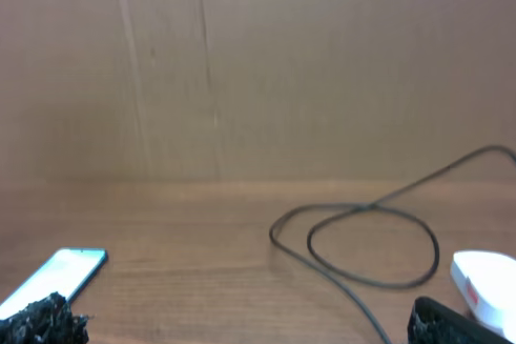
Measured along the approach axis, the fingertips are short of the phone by 268 mm.
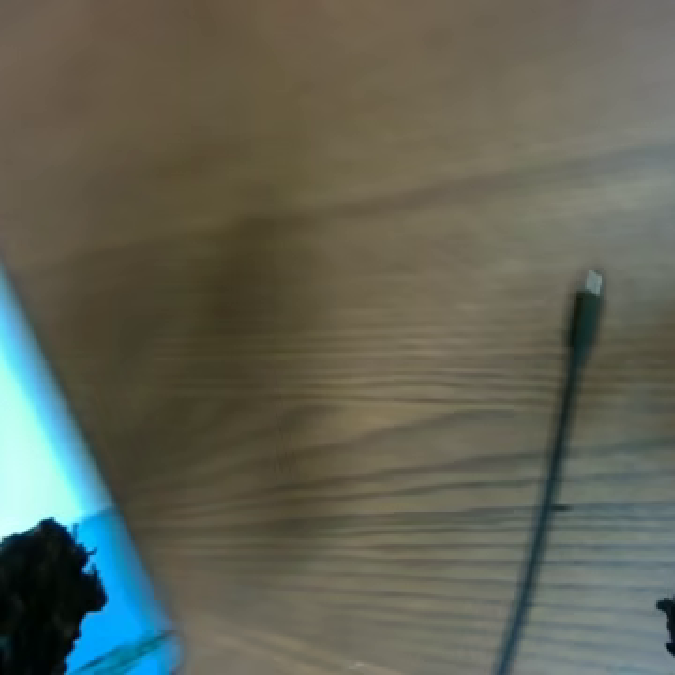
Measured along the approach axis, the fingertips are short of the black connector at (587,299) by 126 mm.
